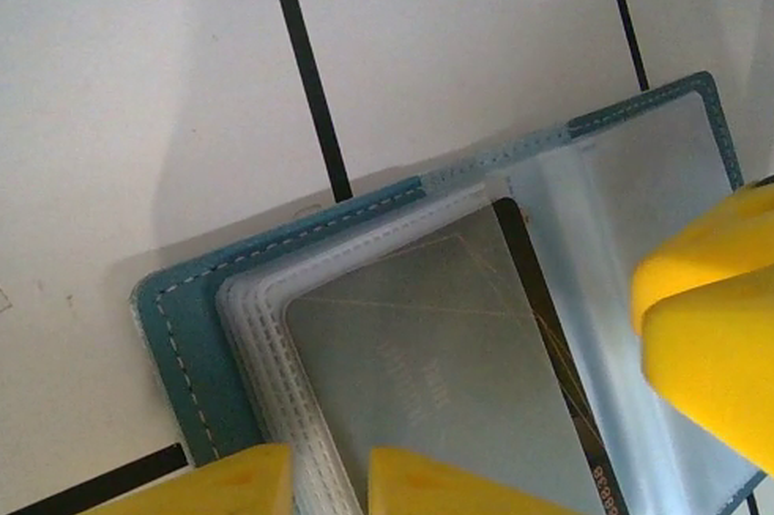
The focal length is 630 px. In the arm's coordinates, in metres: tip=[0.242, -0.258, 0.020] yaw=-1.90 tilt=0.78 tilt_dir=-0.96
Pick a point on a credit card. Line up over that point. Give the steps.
Credit card: pixel (432, 358)
Where the gripper would land: (323, 475)
Gap right in the image ≈ 0.021 m
Gap up in the image ≈ 0.018 m
Image right, in the arm's axes = (cos(yaw), sin(yaw)) = (cos(-1.90), sin(-1.90)) = (-0.323, -0.946)
Image up, in the arm's axes = (-sin(yaw), cos(yaw)) = (0.946, -0.323)
Move = gap right × image right + gap up × image up = 0.021 × (-0.323, -0.946) + 0.018 × (0.946, -0.323) = (0.010, -0.026) m
Goal = tip + move = (0.242, -0.258) + (0.010, -0.026) = (0.252, -0.284) m
Distance to move = √(0.010² + (-0.026)²) = 0.028 m
Lined up before the move (within 0.02 m)? 0.028 ≥ 0.02, so no
